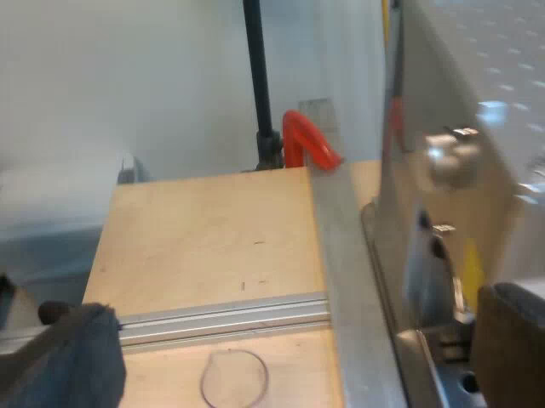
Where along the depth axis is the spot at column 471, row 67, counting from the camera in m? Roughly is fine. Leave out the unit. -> 0.30
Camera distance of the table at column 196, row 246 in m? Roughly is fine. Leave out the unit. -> 0.67
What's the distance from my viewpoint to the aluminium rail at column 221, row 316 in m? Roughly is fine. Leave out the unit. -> 0.56
